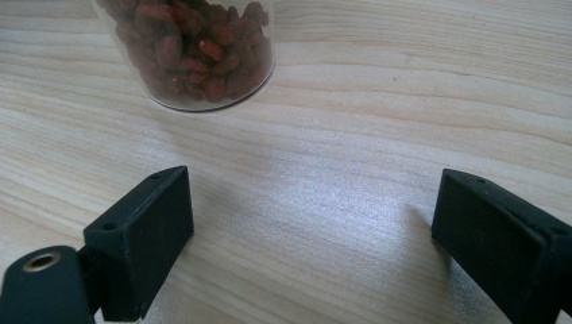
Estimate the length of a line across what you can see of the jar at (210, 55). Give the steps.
Actual size ≈ 5.8 cm
Endpoints: (123, 55), (273, 55)
Apparent size = 273 - 123 = 150 px
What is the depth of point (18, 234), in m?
0.100
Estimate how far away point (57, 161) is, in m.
0.113
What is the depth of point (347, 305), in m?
0.089
